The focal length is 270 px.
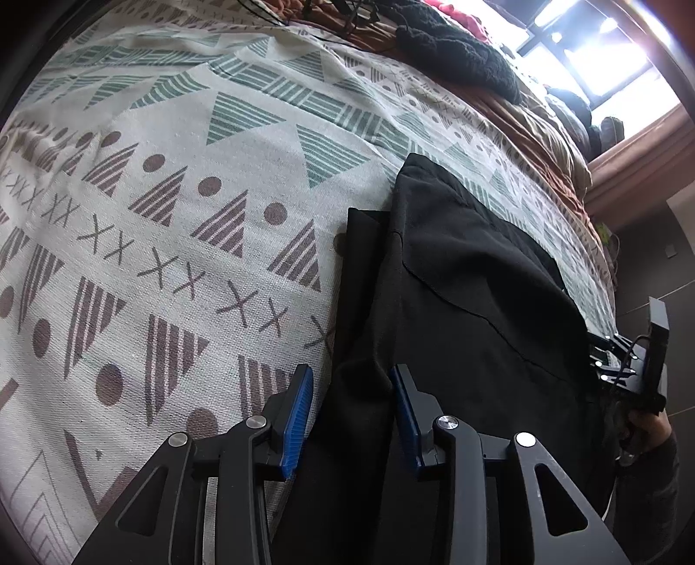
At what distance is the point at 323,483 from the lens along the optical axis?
98mm

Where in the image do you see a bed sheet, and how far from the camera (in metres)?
(183, 183), 0.123 metres

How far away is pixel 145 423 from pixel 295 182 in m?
0.162

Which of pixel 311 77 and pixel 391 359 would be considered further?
pixel 311 77

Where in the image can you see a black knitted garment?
(461, 48)

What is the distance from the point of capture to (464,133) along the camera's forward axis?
361 mm

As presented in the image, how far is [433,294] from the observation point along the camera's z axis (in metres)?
0.155

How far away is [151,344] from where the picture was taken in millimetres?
91

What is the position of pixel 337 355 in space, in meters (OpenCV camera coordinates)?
(-0.006, 0.027, 0.130)

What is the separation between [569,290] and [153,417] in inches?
21.79

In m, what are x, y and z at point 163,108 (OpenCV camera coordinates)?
(-0.144, -0.149, 0.126)

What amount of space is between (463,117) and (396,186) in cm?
36.7

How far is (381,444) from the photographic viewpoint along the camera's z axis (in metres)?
0.106

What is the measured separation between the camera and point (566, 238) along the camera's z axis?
45.0 cm

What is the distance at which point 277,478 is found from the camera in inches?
2.58

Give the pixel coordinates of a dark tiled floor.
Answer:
(660, 261)

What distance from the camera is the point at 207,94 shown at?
0.151 m

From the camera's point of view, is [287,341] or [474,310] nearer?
[287,341]

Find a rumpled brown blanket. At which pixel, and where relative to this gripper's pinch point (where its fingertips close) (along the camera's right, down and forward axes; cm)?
(534,131), offset (56.9, -55.7, 41.2)

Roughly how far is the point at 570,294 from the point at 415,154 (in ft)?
1.282

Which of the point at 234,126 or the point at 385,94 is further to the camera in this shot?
the point at 385,94
